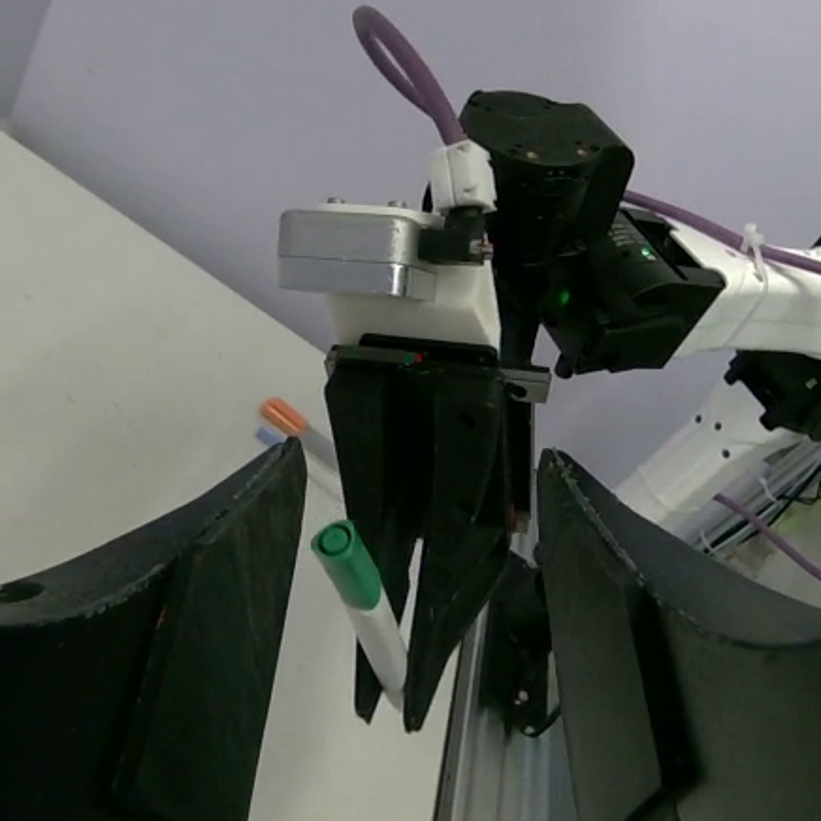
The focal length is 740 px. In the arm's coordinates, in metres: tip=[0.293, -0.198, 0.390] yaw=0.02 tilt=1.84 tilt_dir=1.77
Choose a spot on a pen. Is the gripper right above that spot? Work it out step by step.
Pen: at (345, 558)
Spot straight below the gripper: below the picture
Error right in the picture ≈ 0.007 m
Error up in the picture ≈ 0.018 m
Picture right, in the arm's axes = (cos(yaw), sin(yaw)) = (cos(0.02), sin(0.02)) = (1.000, 0.020)
Picture up, in the arm's axes = (-sin(yaw), cos(yaw)) = (-0.020, 1.000)
Move = error right × picture right + error up × picture up = 0.007 × (1.000, 0.020) + 0.018 × (-0.020, 1.000) = (0.007, 0.018) m
Goal = tip + move = (0.293, -0.198) + (0.007, 0.018) = (0.300, -0.180) m
Length of the move = √(0.007² + 0.018²) = 0.019 m
Lined up (within 0.02 m)? 0.019 < 0.02, so yes
